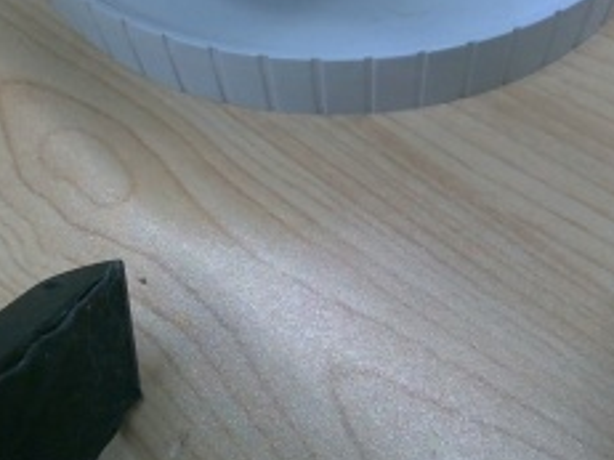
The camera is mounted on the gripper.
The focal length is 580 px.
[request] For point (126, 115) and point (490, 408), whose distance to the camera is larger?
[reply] Point (126, 115)
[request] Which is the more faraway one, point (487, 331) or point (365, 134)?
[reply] Point (365, 134)
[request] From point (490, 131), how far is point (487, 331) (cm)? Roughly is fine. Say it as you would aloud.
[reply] Four centimetres
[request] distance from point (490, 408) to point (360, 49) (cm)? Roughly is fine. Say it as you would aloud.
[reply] Seven centimetres
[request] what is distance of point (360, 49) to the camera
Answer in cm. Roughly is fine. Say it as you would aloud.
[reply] Eleven centimetres
